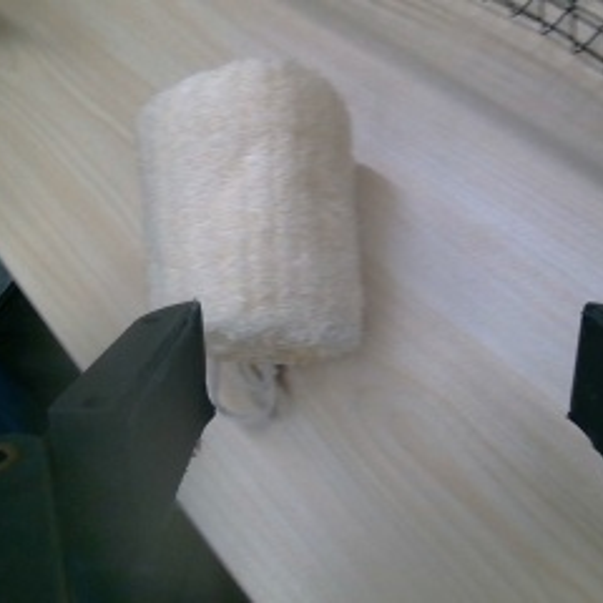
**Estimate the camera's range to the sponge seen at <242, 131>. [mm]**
In camera coordinates, the sponge seen at <242, 131> has a depth of 143 mm.

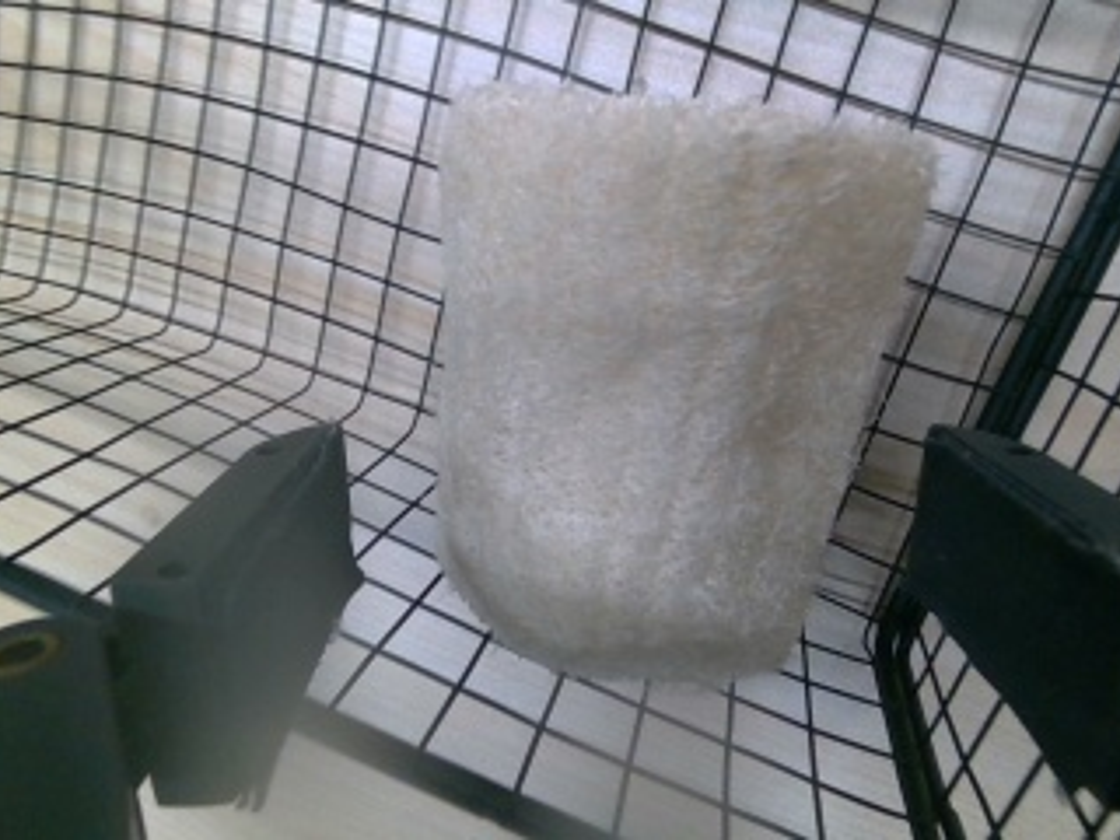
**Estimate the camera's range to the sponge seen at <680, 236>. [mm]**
In camera coordinates, the sponge seen at <680, 236> has a depth of 82 mm.

